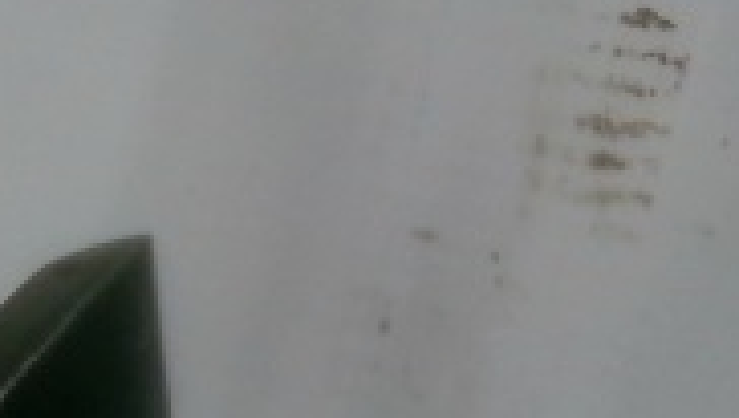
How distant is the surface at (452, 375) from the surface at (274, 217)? 77 mm
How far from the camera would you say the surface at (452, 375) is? 274 mm
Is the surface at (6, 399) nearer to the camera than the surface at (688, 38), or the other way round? the surface at (6, 399)
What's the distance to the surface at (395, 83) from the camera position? 283 mm
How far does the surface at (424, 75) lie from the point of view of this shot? 282 mm
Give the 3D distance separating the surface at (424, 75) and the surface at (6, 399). 225 mm
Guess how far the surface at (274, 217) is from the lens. 287 mm
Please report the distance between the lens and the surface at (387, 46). 284 mm
